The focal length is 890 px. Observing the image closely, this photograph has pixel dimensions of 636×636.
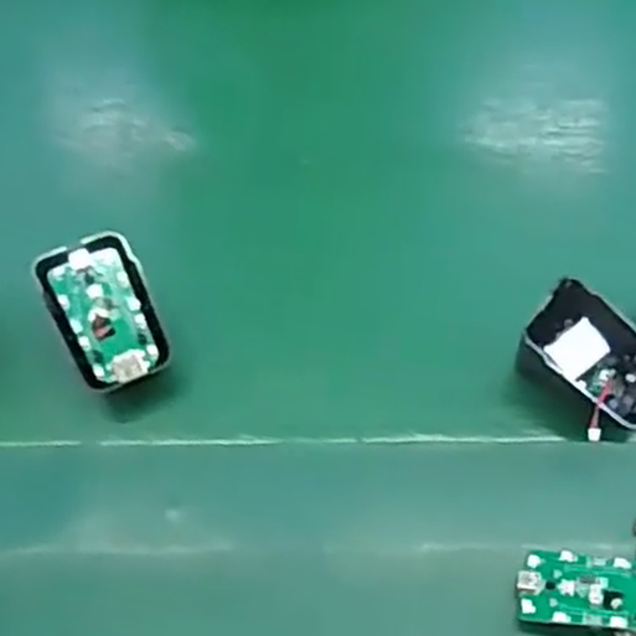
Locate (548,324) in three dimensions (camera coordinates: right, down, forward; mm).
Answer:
(103, 3, 392)

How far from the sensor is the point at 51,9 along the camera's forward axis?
60.1cm

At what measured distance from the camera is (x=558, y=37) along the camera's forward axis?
700 millimetres

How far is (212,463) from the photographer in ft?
1.31

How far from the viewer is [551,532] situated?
0.37m

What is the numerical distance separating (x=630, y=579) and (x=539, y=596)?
0.04 meters

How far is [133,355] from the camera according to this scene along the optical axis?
0.41m

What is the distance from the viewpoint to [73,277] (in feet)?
1.39

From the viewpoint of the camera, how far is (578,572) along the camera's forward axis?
34.9 centimetres

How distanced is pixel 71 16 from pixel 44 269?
0.25 m

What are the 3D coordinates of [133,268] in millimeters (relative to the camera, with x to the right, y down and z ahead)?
(-84, -21, 426)

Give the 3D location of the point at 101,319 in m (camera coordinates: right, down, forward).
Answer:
(-0.097, 0.002, 0.419)

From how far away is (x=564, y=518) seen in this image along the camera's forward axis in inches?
14.74

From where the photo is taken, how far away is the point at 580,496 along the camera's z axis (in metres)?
0.38
